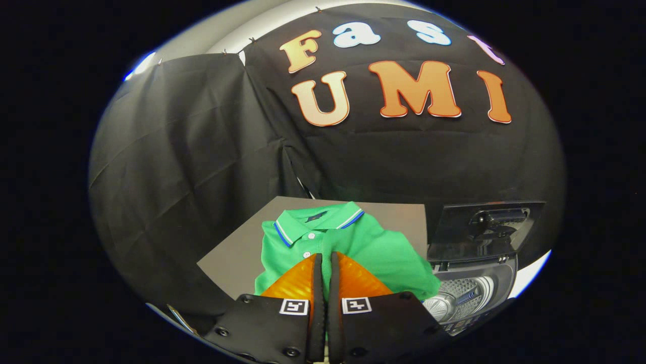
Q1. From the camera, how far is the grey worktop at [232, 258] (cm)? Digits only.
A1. 26.3

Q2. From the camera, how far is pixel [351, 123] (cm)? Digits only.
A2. 74.4

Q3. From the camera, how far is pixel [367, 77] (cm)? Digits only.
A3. 56.6

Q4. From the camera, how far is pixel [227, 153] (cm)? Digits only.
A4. 64.5

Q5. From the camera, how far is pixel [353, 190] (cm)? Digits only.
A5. 99.3

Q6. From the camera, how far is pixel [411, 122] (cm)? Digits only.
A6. 61.9

